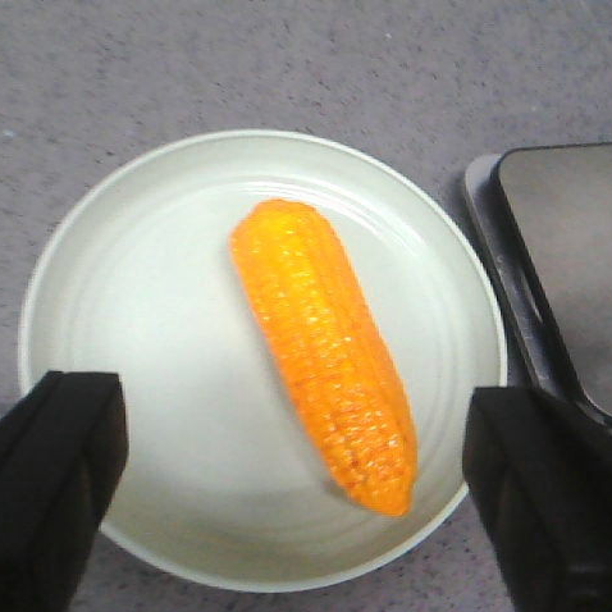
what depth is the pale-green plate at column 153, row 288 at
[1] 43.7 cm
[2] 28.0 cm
2
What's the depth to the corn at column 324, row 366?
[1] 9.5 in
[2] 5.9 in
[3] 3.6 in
1
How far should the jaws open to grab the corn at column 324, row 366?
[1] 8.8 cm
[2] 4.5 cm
2
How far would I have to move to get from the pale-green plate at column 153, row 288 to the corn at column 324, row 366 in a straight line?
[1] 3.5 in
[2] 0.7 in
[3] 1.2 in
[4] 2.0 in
1
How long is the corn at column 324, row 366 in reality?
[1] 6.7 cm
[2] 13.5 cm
2
